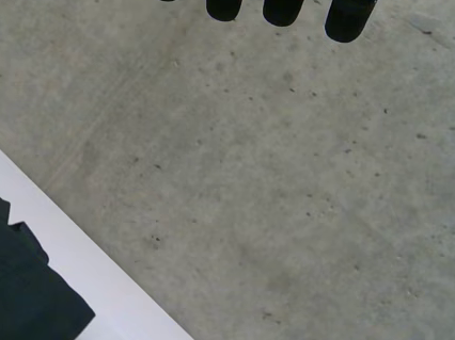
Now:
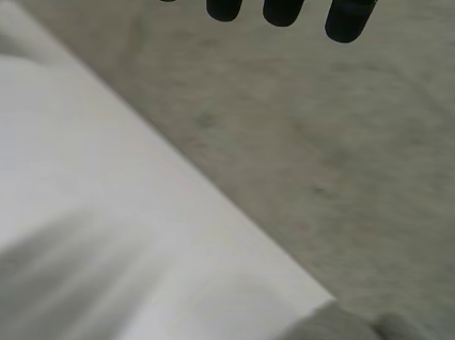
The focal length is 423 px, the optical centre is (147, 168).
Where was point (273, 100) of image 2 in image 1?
[219, 223]
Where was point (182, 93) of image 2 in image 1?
[130, 214]
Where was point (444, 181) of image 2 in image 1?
[388, 305]
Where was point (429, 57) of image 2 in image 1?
[359, 184]
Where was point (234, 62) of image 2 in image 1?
[180, 186]
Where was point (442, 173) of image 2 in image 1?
[385, 296]
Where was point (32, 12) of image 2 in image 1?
out of view
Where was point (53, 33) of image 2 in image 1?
[8, 154]
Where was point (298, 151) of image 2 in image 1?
[245, 274]
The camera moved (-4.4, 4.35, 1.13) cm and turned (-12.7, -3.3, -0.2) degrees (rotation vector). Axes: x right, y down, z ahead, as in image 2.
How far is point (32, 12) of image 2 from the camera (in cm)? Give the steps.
In image 1: out of view, so can't triangulate
Depth by eye ≈ 75.2 cm
